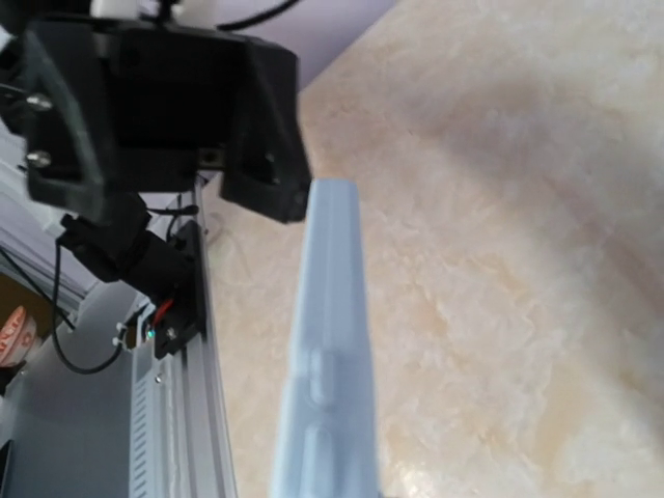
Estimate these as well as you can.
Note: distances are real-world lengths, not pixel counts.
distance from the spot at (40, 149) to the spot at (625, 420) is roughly 27 centimetres
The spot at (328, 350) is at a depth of 7 centimetres.
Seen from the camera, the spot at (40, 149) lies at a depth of 17 centimetres.
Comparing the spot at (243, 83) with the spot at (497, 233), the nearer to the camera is the spot at (243, 83).
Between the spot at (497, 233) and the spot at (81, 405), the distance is 53 centimetres.
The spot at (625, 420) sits 22 centimetres from the camera.
